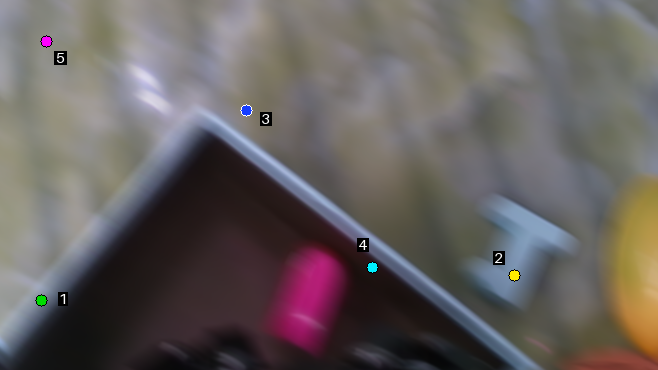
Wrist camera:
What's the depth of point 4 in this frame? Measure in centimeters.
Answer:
27.7 centimeters
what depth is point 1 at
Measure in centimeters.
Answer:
22.1 centimeters
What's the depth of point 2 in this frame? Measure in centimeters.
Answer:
30.4 centimeters
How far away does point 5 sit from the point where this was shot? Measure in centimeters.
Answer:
30.7 centimeters
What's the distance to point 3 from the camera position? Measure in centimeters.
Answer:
31.6 centimeters
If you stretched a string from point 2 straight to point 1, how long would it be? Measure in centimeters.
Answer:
18.7 centimeters
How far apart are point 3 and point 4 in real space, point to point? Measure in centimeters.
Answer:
9.3 centimeters
